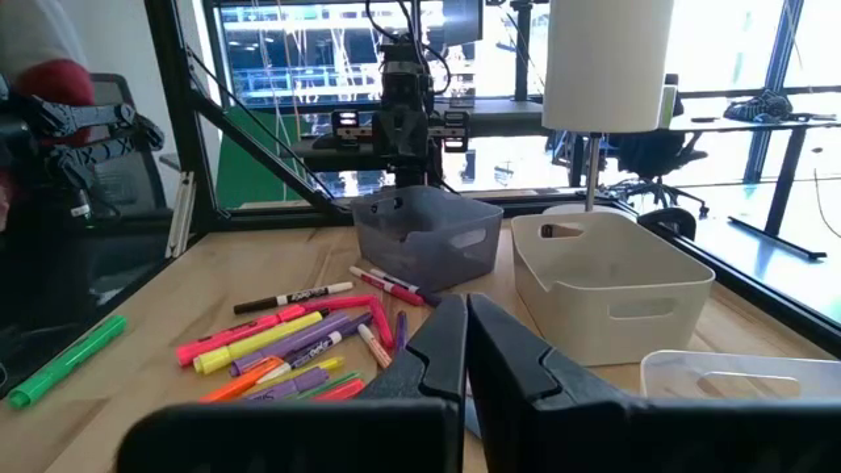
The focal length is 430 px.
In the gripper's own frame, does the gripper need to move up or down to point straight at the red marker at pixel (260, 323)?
Down
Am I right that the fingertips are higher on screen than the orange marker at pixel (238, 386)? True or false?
True
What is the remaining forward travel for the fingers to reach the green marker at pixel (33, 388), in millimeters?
185 mm
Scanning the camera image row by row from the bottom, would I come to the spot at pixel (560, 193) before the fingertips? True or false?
False
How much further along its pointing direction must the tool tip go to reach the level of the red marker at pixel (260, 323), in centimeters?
27.2 cm
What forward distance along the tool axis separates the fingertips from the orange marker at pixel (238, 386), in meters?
0.186 m
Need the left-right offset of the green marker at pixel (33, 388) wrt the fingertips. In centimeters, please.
Left: 33.4 cm
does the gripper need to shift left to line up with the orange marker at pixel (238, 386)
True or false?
True
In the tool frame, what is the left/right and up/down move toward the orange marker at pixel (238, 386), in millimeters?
Left: 167 mm / down: 182 mm
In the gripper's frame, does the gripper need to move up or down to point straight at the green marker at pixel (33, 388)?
Down
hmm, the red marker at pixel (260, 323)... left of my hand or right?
Left
